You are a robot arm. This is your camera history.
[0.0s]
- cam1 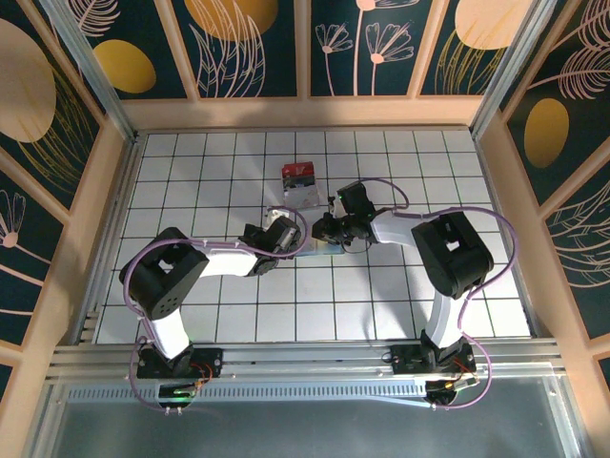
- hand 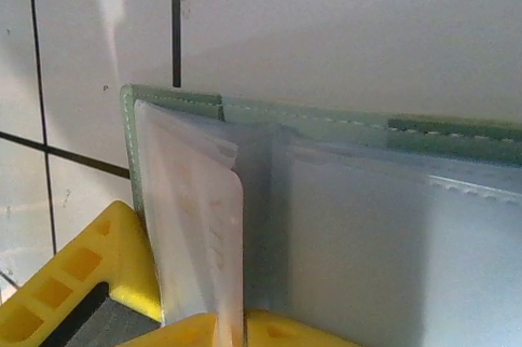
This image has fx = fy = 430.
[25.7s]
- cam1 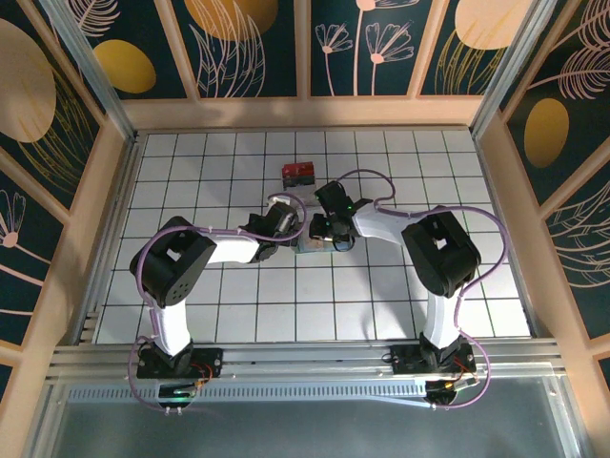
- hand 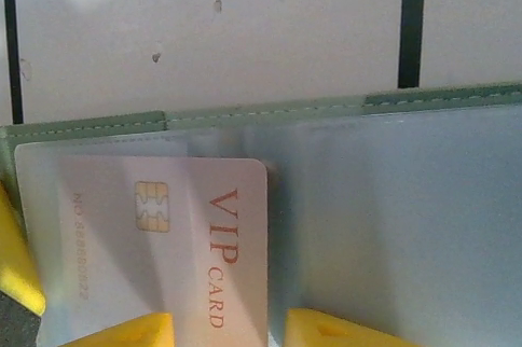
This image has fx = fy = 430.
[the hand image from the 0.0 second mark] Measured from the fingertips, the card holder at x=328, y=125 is 5.1 cm away.
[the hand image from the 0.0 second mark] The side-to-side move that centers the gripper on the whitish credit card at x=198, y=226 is 0.7 cm left.
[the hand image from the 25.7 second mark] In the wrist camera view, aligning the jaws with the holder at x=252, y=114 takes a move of 0.5 cm right and 4.2 cm up.
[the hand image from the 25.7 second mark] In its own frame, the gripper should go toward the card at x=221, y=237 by 0.2 cm left and 1.9 cm up.
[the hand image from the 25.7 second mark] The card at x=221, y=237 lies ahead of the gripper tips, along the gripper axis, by 0.9 cm.
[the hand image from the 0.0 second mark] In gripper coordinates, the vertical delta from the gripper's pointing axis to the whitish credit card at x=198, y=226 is 1.4 cm up.
